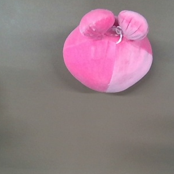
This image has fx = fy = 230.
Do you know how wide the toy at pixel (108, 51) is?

0.175 m

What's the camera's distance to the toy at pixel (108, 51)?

0.401 m

